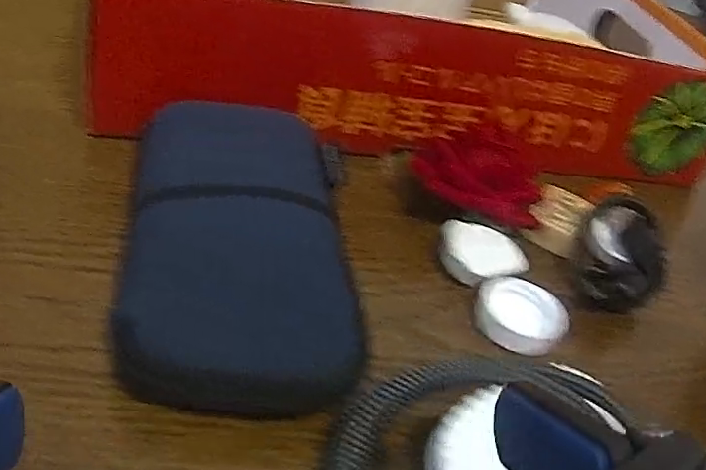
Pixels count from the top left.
### Quick check: width of the navy pouch in cm? Answer in a sentence.
From the image, the width of the navy pouch is estimated at 7.0 cm.

